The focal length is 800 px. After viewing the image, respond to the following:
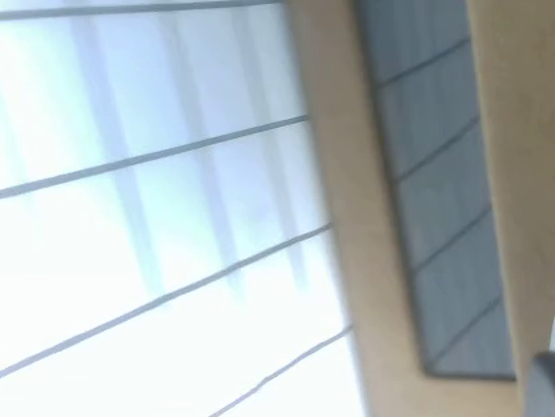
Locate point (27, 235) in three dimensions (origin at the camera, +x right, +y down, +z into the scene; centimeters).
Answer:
(-7.5, 0.8, 24.2)

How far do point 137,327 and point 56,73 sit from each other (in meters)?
0.086

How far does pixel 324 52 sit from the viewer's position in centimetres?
34.0

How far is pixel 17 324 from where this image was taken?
0.777 ft

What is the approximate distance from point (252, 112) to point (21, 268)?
125 millimetres

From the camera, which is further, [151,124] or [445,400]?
[445,400]

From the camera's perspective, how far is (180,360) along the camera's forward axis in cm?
28.5

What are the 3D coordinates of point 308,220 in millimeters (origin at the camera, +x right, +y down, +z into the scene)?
(13, 5, 351)

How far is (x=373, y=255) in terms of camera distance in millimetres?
348

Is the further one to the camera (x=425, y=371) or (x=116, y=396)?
(x=425, y=371)

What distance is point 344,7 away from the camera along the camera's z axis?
13.00 inches

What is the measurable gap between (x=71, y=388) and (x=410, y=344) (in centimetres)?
15.8

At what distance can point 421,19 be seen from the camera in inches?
12.45

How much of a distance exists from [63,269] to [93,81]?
0.063m

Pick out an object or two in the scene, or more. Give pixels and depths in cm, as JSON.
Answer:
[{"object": "bright desk", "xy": [75, 265], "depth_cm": 25.4}]

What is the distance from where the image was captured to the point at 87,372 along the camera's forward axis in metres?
0.253

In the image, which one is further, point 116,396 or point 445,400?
point 445,400

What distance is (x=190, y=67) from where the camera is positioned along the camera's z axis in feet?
0.998
